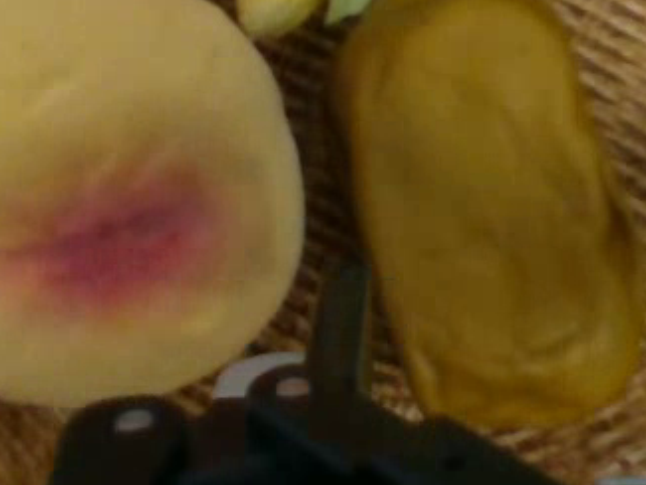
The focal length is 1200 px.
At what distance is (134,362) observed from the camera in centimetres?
20.5

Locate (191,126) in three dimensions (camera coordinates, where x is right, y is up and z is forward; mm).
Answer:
(-22, 19, 202)

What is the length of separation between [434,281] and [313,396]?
4.32 inches

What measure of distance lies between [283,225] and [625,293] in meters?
0.08

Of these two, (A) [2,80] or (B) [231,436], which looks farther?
(A) [2,80]

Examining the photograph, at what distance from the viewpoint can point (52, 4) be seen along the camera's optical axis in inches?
7.87

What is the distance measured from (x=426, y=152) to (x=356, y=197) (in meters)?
0.02

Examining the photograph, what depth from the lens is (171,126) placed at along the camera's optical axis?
0.20 m

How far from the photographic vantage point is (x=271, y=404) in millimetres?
136

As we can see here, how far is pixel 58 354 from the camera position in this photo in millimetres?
203

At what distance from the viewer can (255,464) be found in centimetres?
13.3

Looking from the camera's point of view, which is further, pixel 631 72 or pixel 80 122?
pixel 631 72

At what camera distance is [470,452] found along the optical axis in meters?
0.12

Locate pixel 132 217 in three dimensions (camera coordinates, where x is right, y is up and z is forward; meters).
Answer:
(-0.031, 0.004, 0.202)

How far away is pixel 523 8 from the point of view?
24.5 cm

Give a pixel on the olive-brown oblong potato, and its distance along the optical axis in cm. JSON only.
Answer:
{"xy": [487, 195], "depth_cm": 24.3}

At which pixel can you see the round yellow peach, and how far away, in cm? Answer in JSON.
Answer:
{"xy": [88, 175], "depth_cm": 19.9}

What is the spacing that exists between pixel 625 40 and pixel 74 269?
144mm

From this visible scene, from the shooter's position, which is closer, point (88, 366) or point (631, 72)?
point (88, 366)
